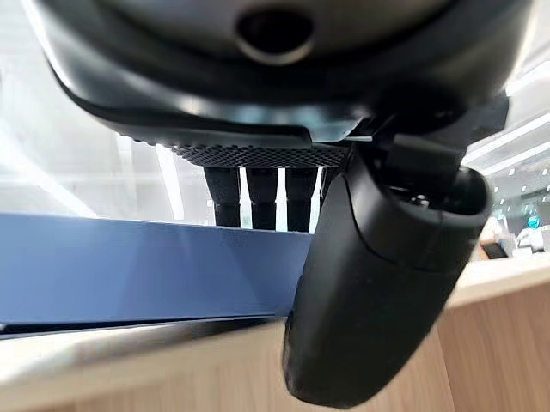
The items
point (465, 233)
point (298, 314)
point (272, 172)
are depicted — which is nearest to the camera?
point (465, 233)

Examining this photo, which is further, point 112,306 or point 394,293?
point 112,306

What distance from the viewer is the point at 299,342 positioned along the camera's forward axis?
0.245ft

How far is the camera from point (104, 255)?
8.3cm

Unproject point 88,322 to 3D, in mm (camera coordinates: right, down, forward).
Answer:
(-61, 32, 80)

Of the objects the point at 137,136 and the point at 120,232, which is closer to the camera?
the point at 137,136

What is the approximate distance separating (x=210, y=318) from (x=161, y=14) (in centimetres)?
8.2

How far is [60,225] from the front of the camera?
0.082 metres

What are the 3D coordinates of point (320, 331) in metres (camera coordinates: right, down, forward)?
(0.009, 0.030, 0.068)

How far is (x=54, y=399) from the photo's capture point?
88 millimetres

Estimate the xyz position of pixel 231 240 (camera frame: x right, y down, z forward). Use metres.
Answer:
(-0.021, 0.009, 0.099)

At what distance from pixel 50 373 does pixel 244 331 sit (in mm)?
68

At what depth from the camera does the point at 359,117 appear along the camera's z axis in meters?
0.053

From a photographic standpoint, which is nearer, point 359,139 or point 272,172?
point 359,139

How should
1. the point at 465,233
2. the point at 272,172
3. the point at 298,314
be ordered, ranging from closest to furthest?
the point at 465,233
the point at 298,314
the point at 272,172

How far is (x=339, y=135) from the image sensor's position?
0.062 m

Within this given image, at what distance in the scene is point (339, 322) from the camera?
0.064 meters

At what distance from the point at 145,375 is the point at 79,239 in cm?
5.4

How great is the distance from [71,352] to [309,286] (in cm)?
10.3

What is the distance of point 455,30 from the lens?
0.040 metres

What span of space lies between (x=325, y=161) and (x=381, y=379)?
6.7cm

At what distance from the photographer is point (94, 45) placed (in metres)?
0.043

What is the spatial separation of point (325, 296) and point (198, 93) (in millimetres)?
52
